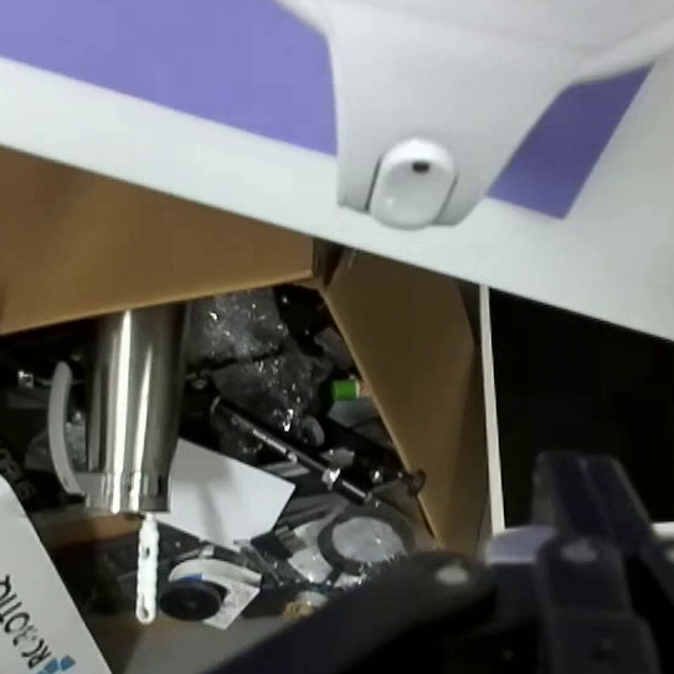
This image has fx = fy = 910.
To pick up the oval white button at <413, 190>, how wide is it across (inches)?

0.7 in

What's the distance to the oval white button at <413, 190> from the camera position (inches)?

7.9 in

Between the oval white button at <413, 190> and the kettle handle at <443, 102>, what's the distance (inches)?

1.0 in

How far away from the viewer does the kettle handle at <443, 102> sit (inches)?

7.0 in

